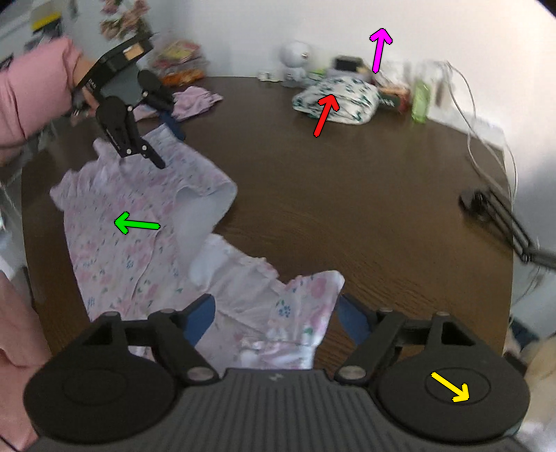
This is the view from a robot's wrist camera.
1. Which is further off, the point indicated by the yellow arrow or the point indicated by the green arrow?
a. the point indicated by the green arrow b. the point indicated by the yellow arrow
a
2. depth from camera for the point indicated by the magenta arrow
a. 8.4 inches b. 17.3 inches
b
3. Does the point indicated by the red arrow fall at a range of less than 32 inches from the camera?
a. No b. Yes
b
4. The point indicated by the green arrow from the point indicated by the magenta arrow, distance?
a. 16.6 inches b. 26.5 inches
b
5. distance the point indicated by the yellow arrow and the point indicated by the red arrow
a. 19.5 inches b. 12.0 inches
a
